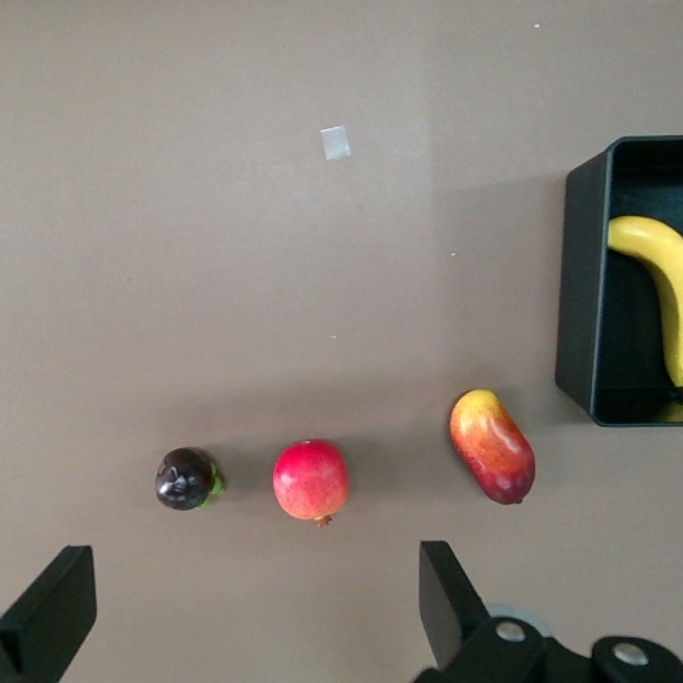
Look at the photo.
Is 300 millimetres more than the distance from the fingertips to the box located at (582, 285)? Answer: no
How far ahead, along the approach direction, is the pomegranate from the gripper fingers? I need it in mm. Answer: 360
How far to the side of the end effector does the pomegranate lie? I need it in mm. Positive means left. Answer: -25
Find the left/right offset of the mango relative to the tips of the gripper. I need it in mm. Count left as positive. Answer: -200
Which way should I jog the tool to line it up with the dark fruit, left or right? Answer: left
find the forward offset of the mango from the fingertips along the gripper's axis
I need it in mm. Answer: 365
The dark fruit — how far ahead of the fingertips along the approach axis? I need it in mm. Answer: 380
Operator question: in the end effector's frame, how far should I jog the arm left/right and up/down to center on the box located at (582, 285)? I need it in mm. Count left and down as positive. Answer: [-269, -89]
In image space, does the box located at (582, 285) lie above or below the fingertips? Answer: above
